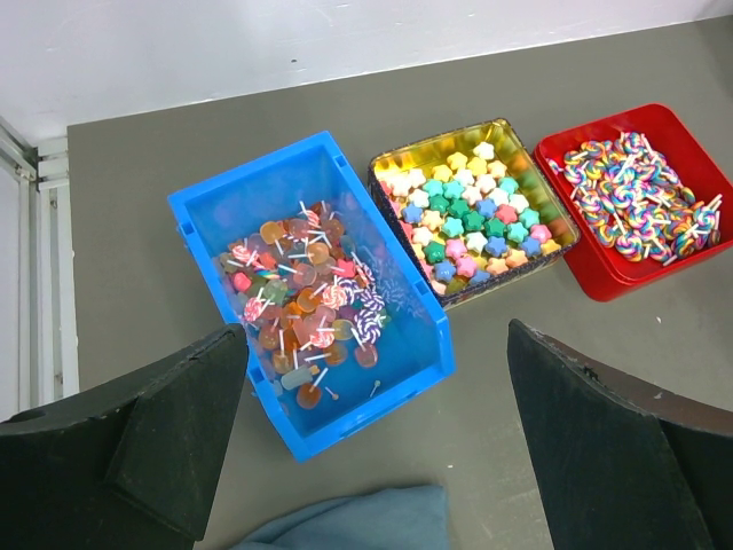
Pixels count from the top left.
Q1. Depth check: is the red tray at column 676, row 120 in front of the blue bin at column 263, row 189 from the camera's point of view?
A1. nope

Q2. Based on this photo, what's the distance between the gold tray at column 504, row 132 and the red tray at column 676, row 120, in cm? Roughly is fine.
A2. 20

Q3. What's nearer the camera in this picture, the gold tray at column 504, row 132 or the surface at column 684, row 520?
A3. surface at column 684, row 520

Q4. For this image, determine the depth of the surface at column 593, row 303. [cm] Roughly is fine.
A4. 48

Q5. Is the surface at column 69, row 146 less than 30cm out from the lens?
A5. nope

